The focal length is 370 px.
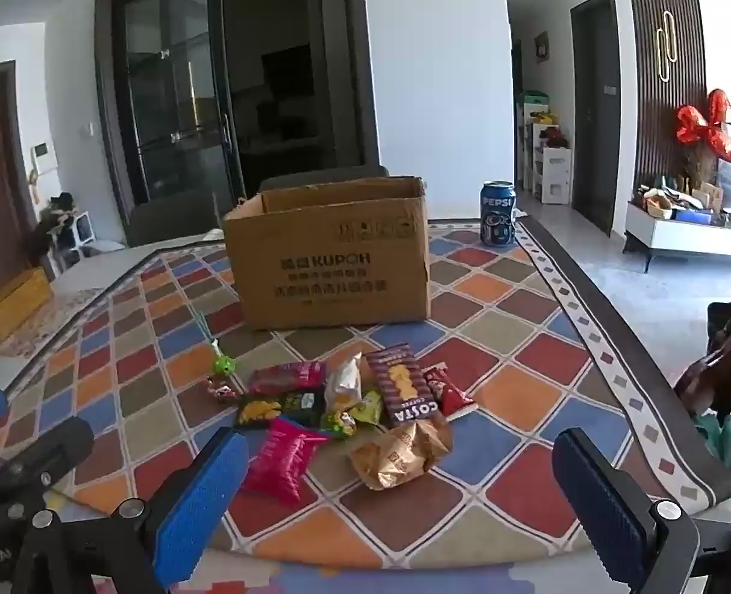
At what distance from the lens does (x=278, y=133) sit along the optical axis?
9.365ft

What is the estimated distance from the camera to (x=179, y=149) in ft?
5.737

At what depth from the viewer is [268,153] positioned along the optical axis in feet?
9.677

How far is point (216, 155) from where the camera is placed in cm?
174.7

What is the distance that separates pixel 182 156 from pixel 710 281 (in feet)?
11.283

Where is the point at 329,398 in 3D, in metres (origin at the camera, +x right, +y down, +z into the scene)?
(-0.031, 0.087, 0.311)

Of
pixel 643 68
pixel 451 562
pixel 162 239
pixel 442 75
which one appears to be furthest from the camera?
pixel 643 68

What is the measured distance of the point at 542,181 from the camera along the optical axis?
3.300 meters

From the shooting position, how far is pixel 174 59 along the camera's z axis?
4.888 ft

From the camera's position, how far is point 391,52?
4.305ft

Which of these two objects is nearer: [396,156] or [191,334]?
[191,334]

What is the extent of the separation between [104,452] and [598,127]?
3700 millimetres

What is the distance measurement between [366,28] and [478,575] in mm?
1704

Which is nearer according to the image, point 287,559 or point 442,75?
point 287,559

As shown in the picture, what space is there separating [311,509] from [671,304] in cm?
224.5

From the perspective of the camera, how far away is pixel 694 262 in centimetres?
197.7

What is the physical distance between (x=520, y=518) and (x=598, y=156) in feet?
11.514

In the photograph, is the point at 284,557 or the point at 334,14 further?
the point at 334,14

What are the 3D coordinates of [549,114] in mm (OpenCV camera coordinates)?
(1949, -2039, 3355)

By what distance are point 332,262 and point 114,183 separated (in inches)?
81.74

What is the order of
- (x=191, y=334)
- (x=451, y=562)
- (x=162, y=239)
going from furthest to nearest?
(x=162, y=239) → (x=191, y=334) → (x=451, y=562)

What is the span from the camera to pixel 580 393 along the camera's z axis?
11.76 inches

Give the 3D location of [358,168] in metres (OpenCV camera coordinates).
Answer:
(-0.023, -0.340, 0.943)
